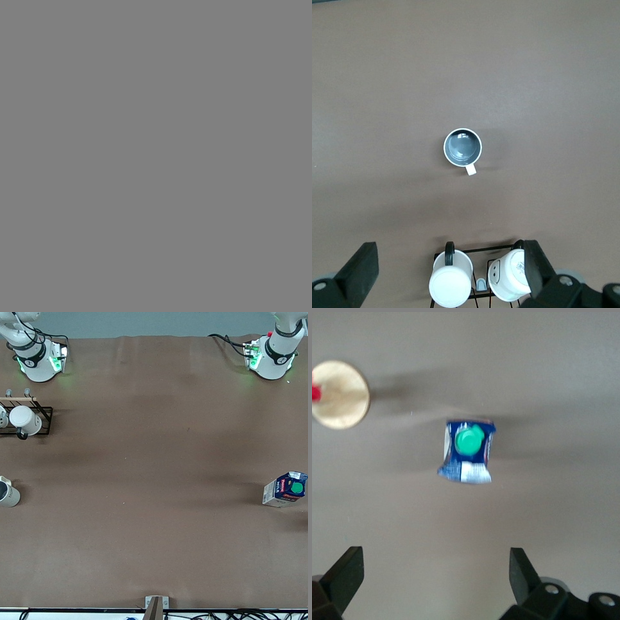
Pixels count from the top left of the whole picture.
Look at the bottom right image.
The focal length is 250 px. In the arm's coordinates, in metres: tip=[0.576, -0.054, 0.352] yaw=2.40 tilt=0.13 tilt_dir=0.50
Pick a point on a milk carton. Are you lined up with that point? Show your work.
Milk carton: at (467, 452)
Spot straight below the gripper: (454, 461)
Gap right in the picture ~ 0.024 m
Gap up in the picture ~ 0.049 m
Picture right, in the arm's axes = (cos(yaw), sin(yaw)) = (cos(2.40), sin(2.40)) = (-0.737, 0.675)
Picture up, in the arm's axes = (-sin(yaw), cos(yaw)) = (-0.675, -0.737)
Move = gap right * picture right + gap up * picture up = 0.024 * (-0.737, 0.675) + 0.049 * (-0.675, -0.737) = (-0.051, -0.020) m
Target = tip + move = (0.576, -0.054) + (-0.051, -0.020) = (0.525, -0.074) m
Length of the move = sqrt((-0.051)**2 + (-0.020)**2) = 0.055 m
Lined up (within 0.02 m)? 0.055 >= 0.02, so no
